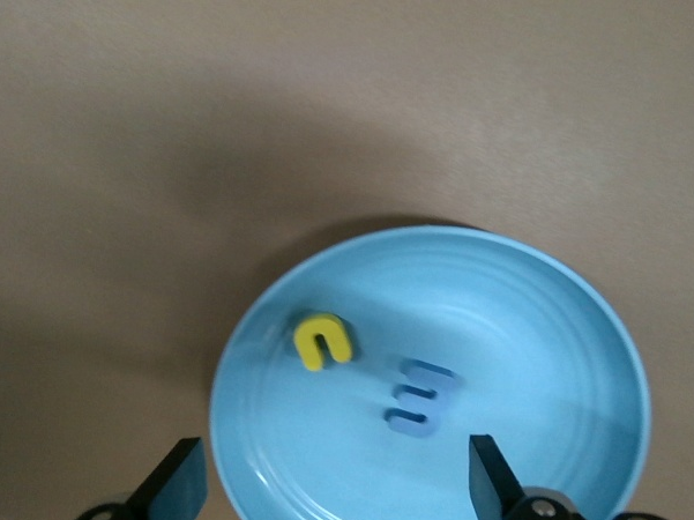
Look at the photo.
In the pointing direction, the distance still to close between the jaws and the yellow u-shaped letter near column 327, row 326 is 4 cm.
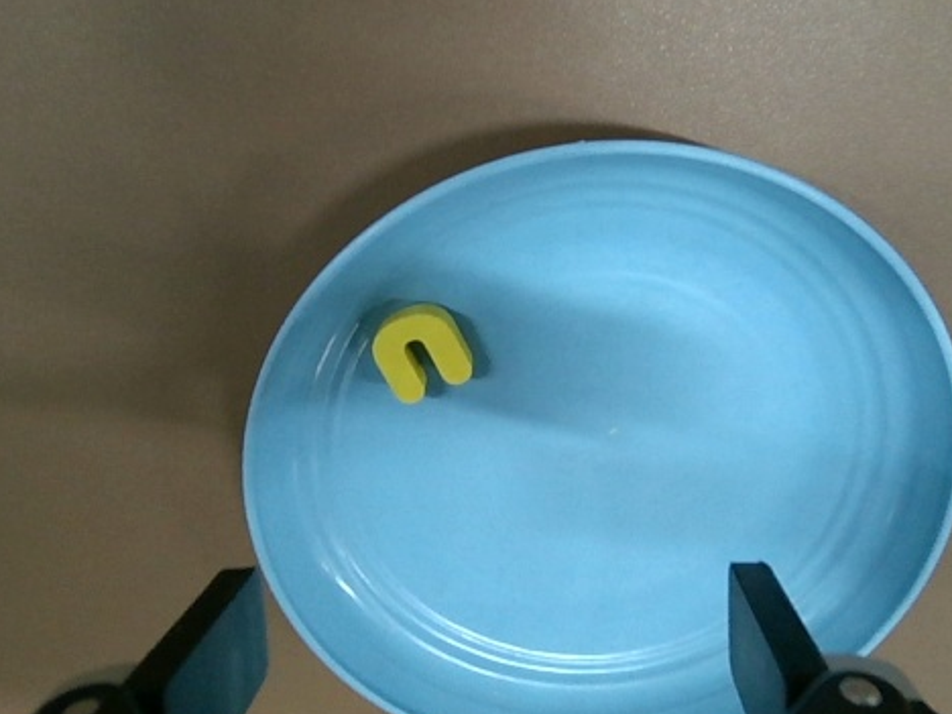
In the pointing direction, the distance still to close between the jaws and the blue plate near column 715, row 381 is 7 cm.
